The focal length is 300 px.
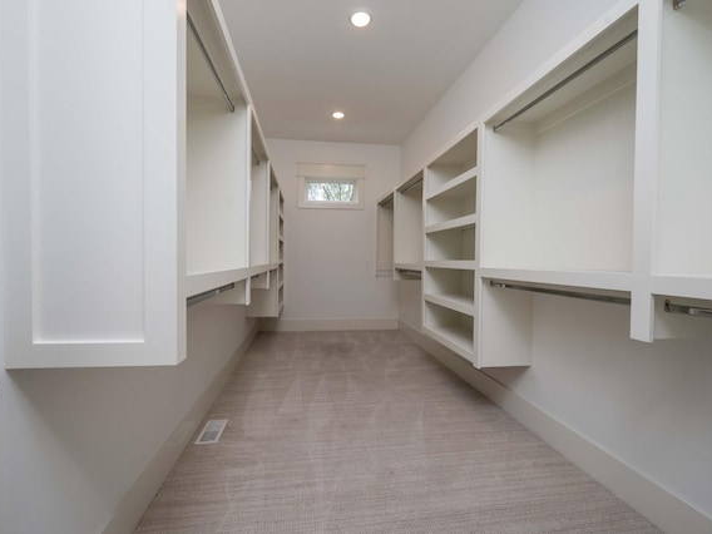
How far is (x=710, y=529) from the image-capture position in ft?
3.21

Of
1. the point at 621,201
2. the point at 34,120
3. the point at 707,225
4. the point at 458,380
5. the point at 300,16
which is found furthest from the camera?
the point at 458,380

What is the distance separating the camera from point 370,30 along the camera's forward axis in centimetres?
204

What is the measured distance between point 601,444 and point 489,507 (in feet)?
1.96

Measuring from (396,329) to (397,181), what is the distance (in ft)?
6.76

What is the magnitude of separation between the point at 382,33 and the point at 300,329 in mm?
3255

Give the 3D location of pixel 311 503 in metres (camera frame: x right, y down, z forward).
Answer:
(-0.18, 0.92, 1.14)

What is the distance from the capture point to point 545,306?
5.36 ft

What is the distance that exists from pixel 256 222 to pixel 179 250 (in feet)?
4.65

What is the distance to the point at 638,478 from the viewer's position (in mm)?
1175

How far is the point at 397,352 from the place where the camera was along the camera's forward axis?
122 inches

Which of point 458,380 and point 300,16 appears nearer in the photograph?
point 300,16

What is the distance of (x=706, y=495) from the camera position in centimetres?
100

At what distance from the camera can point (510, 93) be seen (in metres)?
1.34

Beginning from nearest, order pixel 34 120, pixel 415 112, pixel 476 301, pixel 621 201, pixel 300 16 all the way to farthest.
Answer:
pixel 34 120
pixel 621 201
pixel 476 301
pixel 300 16
pixel 415 112

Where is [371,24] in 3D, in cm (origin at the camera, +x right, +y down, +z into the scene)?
(10, -163, 199)

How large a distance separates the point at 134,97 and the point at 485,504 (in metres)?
1.72

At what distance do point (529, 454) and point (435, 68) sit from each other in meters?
2.72

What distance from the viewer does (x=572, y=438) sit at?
145 cm

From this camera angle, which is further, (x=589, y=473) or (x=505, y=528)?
(x=589, y=473)

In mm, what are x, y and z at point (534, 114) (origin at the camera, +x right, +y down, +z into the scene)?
(884, -760, 1514)

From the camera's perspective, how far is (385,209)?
13.2 ft
